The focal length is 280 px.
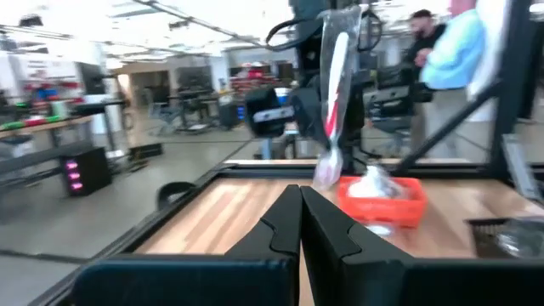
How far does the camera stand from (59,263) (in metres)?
1.893

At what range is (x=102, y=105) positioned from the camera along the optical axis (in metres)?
3.677

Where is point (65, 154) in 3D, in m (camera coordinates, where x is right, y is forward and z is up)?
(-2.350, 3.066, 0.011)

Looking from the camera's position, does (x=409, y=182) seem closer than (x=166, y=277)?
No

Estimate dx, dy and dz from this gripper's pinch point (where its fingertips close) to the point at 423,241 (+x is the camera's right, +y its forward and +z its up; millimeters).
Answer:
(236, 338, -123)

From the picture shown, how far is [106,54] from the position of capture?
468.6 cm

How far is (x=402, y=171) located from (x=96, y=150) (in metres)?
3.533

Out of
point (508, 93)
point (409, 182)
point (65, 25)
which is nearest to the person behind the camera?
point (409, 182)

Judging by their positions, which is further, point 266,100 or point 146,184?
point 146,184

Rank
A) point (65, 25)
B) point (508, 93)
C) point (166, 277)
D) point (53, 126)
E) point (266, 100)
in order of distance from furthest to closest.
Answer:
1. point (65, 25)
2. point (53, 126)
3. point (508, 93)
4. point (266, 100)
5. point (166, 277)

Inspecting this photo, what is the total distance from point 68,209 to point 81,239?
0.833 meters

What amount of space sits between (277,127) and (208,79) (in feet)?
16.973

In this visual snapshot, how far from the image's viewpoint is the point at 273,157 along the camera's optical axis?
1.998 meters

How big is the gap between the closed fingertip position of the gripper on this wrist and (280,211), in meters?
0.031

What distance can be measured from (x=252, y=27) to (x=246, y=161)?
480.1 centimetres

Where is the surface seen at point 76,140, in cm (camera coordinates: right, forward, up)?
(-250.8, 347.3, 18.6)

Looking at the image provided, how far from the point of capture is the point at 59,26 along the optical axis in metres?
4.304

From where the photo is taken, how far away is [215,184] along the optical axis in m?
0.791

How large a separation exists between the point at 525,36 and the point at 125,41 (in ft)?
17.819

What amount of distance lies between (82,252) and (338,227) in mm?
2498

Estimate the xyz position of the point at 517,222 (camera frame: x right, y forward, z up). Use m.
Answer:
(0.330, 0.368, -0.091)

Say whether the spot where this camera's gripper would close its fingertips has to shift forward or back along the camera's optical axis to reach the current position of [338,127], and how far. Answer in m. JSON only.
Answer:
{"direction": "forward", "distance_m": 0.148}

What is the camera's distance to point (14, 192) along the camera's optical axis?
130.10 inches

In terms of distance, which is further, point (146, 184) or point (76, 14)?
point (76, 14)

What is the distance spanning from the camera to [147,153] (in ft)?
14.257

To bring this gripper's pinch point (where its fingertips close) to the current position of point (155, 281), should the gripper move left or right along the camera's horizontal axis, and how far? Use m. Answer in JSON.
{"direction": "left", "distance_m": 0.025}

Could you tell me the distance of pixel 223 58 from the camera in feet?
16.765
